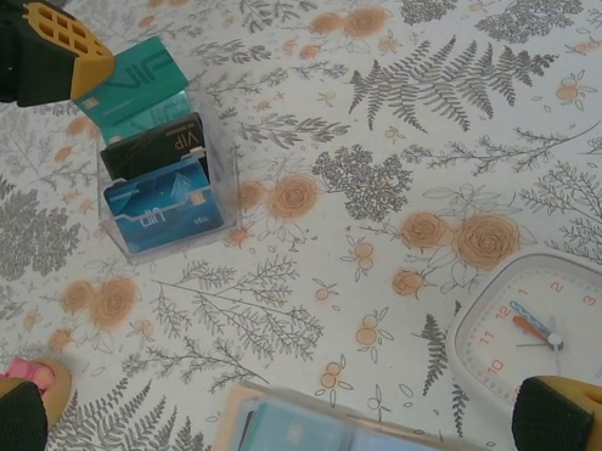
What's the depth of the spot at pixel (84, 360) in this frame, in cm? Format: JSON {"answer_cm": 37.3}
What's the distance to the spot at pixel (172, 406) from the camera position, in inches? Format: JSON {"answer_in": 13.0}
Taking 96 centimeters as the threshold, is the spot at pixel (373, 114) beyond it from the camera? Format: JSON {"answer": false}
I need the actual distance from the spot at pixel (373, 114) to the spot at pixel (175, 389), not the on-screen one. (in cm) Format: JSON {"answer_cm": 26.3}
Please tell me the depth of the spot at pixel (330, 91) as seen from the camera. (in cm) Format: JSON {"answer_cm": 42.6}
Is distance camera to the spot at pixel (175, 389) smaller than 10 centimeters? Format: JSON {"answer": false}
